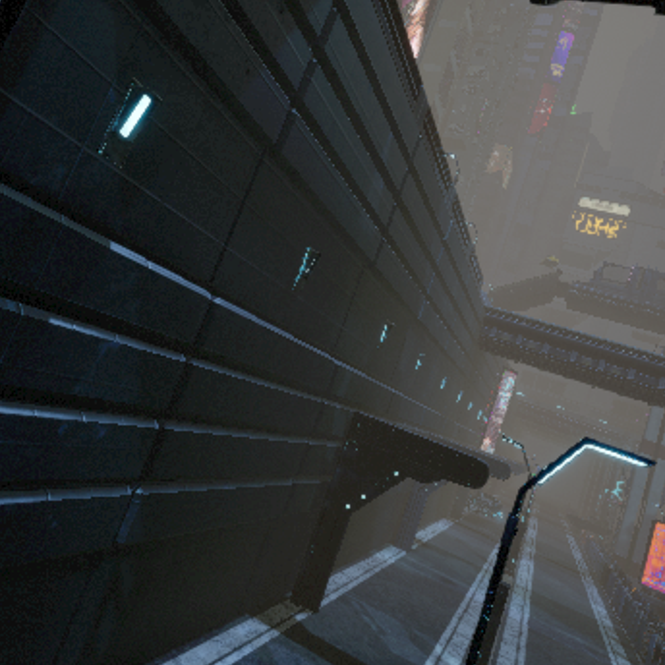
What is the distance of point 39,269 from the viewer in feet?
19.3

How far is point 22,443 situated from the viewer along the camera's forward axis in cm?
646

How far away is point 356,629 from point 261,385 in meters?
8.45

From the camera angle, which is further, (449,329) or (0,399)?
(449,329)

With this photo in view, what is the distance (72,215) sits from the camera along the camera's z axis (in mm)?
6535

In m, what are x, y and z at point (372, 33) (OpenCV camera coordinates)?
(0.72, -5.52, 10.77)

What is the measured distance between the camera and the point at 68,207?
21.2 ft

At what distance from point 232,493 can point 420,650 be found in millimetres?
8324

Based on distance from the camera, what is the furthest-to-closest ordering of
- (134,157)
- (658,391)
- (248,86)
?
1. (658,391)
2. (248,86)
3. (134,157)

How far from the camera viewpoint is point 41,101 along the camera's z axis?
5462 millimetres

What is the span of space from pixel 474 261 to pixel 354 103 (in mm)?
19368

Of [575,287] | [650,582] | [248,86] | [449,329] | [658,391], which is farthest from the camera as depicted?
[575,287]

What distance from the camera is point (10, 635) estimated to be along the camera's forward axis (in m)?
7.64

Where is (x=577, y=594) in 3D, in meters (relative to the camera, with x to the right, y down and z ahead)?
(12.33, 12.95, 33.77)

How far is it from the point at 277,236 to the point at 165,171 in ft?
10.8

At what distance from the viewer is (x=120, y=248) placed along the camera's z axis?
686cm

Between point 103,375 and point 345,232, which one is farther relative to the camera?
point 345,232

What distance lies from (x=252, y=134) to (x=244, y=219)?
1315 millimetres

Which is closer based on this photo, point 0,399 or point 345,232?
point 0,399

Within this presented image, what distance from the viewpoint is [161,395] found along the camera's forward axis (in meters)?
8.45

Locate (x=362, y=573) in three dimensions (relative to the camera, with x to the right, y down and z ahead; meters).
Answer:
(0.94, 7.77, 21.76)

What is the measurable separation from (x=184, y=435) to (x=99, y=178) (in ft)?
14.1

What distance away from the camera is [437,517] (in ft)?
133
